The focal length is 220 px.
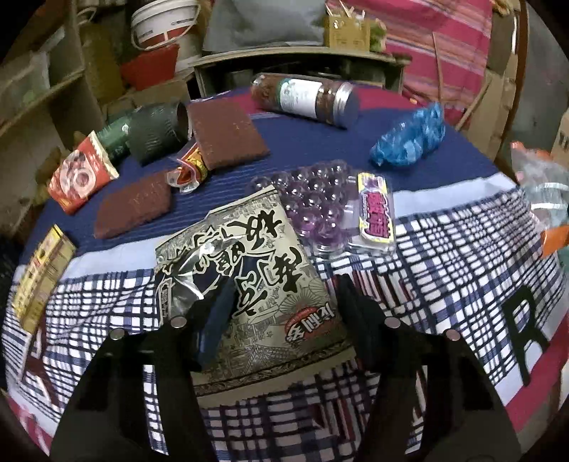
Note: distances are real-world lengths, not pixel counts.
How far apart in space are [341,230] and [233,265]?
2.80 inches

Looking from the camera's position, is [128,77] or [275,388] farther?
[128,77]

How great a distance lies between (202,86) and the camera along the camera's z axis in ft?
2.01

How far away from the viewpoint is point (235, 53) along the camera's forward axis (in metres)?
0.53

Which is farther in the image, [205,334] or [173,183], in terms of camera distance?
[173,183]

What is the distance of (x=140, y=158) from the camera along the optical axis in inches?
8.57

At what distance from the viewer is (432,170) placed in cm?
18.6

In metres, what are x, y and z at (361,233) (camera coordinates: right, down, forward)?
(0.049, 0.004, 0.135)

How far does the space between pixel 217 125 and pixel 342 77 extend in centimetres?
70.2

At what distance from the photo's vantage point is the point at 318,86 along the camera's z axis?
21.7 centimetres

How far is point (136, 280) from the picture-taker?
0.13 m

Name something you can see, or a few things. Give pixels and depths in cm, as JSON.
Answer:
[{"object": "purple tray", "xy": [313, 199], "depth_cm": 15.4}, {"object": "table", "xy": [445, 267], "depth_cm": 12.0}, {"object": "silver packet", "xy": [249, 256], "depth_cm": 11.6}]

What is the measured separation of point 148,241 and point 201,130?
109 millimetres

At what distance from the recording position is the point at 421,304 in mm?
107

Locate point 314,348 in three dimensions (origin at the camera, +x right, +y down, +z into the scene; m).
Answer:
(0.014, 0.056, 0.090)

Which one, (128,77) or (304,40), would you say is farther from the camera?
(304,40)

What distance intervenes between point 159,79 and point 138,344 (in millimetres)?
803

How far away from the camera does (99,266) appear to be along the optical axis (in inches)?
5.38
